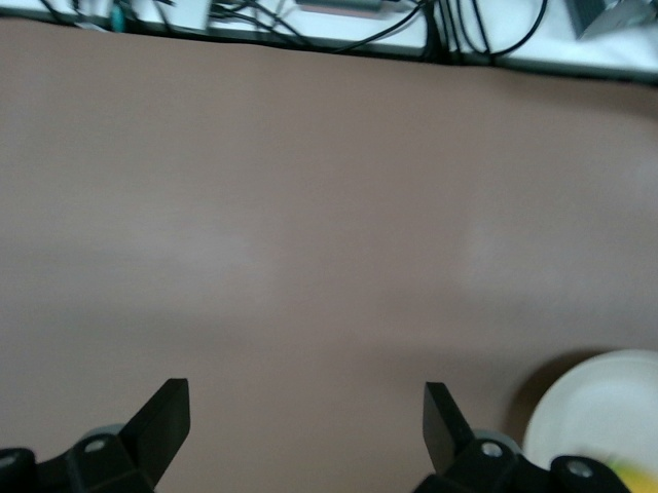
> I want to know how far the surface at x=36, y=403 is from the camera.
40.7cm
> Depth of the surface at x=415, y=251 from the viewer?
40.5cm
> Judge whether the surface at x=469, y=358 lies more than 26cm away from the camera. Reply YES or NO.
YES
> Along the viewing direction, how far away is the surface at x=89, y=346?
41.0cm
